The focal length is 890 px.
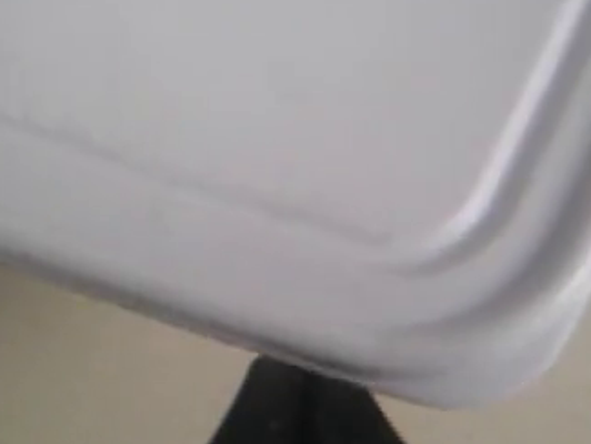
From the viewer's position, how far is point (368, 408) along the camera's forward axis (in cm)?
10.1

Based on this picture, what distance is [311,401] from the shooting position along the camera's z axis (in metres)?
0.103

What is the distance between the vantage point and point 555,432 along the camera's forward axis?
0.158 metres

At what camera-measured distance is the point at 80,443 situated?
6.42 inches
